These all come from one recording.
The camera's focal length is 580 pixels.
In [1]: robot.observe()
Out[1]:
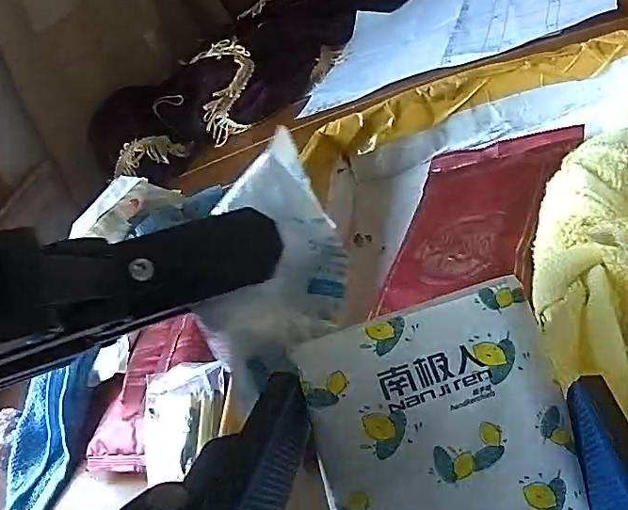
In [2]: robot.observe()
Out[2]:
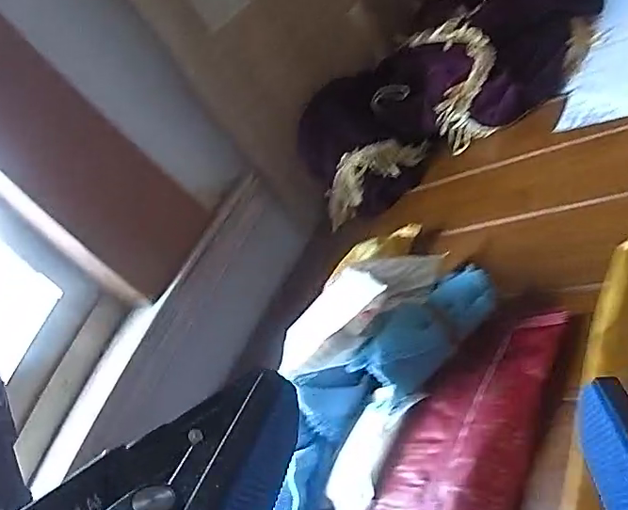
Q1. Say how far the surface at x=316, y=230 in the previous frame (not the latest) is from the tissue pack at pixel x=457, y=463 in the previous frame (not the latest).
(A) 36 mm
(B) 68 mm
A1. (B)

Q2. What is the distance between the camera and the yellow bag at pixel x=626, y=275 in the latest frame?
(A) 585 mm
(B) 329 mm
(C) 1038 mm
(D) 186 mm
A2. (D)

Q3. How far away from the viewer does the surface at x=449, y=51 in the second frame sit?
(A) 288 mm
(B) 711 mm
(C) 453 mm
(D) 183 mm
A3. (C)

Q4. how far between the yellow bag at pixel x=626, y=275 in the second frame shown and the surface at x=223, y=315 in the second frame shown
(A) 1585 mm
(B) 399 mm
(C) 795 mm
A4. (B)

